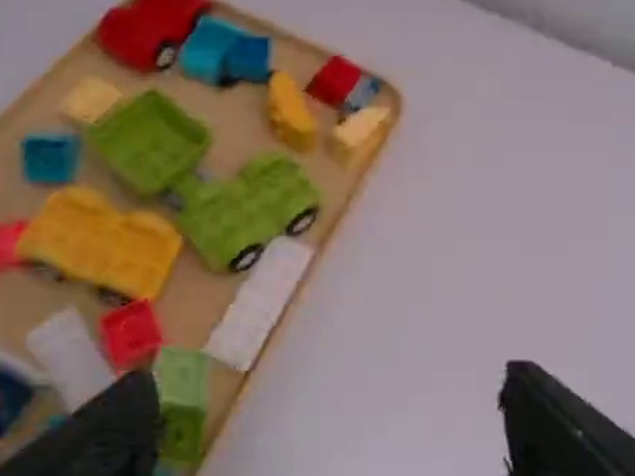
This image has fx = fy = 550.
If the end effector should aim straight at the wooden tray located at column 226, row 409, what in-plane move is needed?
A: 6.4 centimetres to the right, then 19.1 centimetres down
B: 6.4 centimetres to the left, then 19.1 centimetres down
C: 6.4 centimetres to the left, then 19.1 centimetres up
D: 6.4 centimetres to the right, then 19.1 centimetres up
Answer: B
How far is it, along the gripper's heading, from the fingertips to the orange-yellow curved block located at column 290, row 114?
A: 15.6 centimetres
B: 33.2 centimetres
Answer: B
Check the distance from my fingertips to the pale yellow block located at column 92, row 103.
A: 8.6 centimetres
B: 38.4 centimetres
C: 80.8 centimetres
D: 18.2 centimetres
Answer: B
